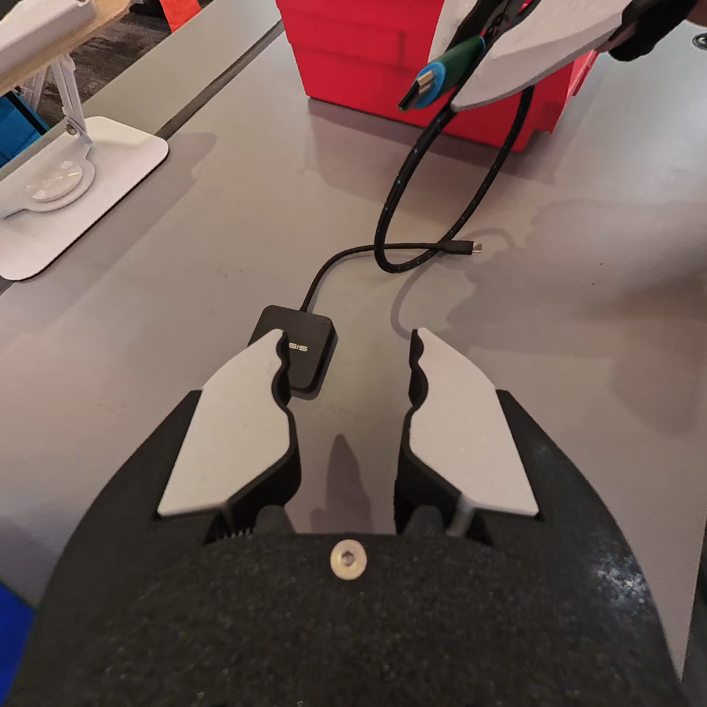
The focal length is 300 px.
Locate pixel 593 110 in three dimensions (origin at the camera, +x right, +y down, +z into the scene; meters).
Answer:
(0.249, -0.252, 0.307)

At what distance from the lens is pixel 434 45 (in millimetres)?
124

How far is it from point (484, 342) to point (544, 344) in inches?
1.69

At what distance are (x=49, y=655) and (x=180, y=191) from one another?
0.39 m

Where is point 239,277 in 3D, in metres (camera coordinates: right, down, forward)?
(-0.105, -0.070, 0.273)

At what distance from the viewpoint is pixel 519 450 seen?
72mm

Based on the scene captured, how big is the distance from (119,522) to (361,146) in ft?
1.23

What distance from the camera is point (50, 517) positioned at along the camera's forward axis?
0.685 ft

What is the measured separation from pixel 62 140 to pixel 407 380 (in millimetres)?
520

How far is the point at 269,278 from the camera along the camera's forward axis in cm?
26.9

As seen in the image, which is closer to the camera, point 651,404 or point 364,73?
point 651,404

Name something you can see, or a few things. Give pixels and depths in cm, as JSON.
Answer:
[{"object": "small black square switch box", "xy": [306, 348], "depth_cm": 22.4}, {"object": "grey worktop", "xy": [153, 344], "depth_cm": 25.5}]

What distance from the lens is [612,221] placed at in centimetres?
25.5

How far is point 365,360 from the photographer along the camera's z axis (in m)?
0.23

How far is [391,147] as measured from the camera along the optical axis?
0.32 meters

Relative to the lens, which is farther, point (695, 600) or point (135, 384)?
point (135, 384)

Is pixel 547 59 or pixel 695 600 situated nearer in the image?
pixel 547 59

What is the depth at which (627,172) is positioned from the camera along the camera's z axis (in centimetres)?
27.3
